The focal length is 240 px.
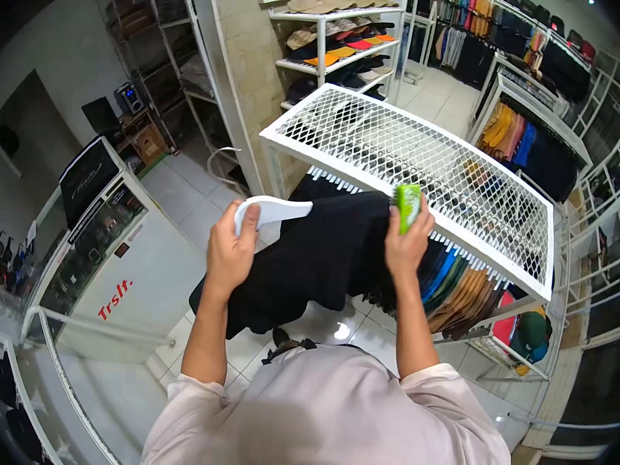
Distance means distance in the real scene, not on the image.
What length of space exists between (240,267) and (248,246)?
3.0 cm

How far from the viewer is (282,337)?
133.4cm

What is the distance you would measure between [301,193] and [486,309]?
0.797m

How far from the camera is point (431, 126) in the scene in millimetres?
677

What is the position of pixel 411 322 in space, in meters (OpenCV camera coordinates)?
(0.185, 0.165, 0.385)

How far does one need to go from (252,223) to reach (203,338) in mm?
192

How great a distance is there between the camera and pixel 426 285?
27.67 inches

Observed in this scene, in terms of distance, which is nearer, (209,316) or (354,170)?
(209,316)

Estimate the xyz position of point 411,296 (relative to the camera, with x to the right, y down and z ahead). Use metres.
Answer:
(0.181, 0.114, 0.391)

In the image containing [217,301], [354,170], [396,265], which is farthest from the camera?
[354,170]

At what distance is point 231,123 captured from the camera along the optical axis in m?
1.053

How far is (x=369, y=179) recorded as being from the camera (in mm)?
564

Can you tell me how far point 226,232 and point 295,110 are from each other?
572 millimetres

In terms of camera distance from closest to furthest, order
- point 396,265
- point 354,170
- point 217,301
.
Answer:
point 217,301
point 396,265
point 354,170

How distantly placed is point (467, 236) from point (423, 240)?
17.3cm

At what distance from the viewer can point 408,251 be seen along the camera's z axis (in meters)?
0.404

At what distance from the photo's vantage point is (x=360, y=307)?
1.482m

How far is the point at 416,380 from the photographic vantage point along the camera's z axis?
1.086ft

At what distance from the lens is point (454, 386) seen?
28.6cm

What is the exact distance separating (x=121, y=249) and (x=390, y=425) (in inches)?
41.71

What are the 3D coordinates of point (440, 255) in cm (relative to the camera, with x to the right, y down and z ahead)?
(41.8, 7.6, 68.2)
